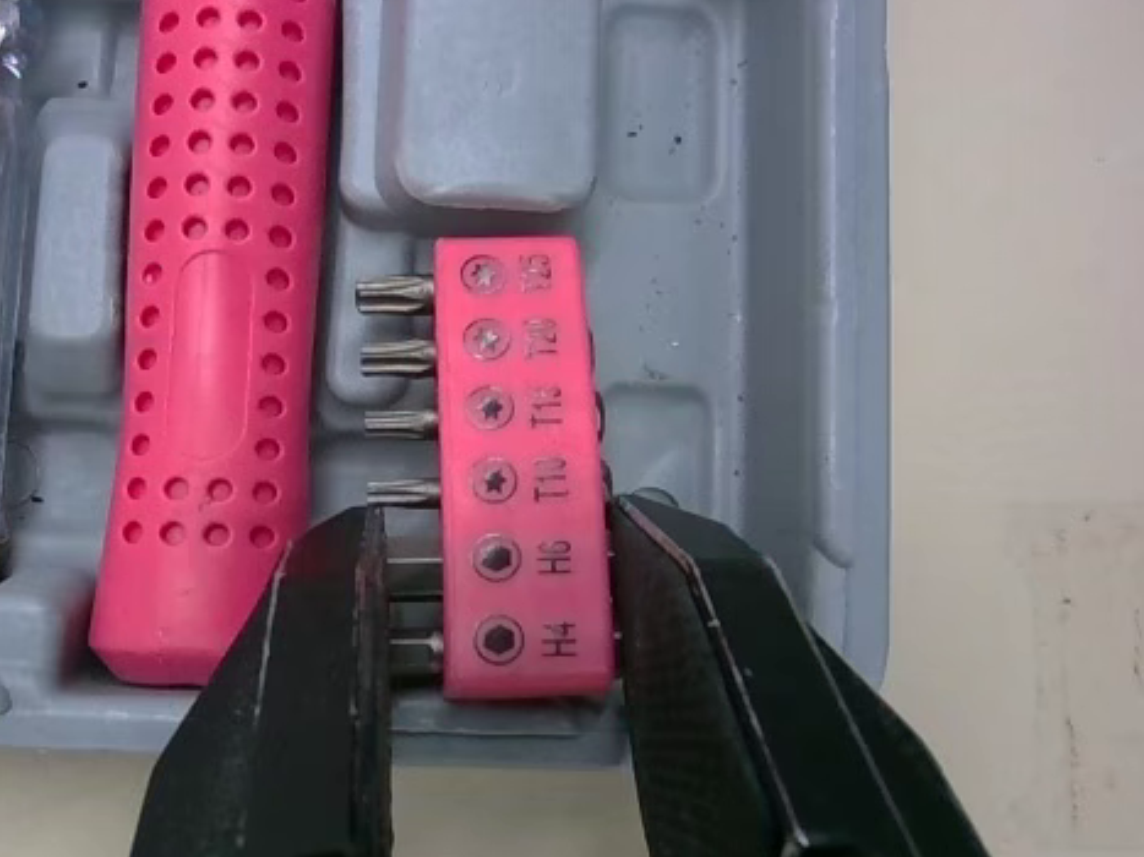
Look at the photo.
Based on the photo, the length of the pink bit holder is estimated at 48 mm.
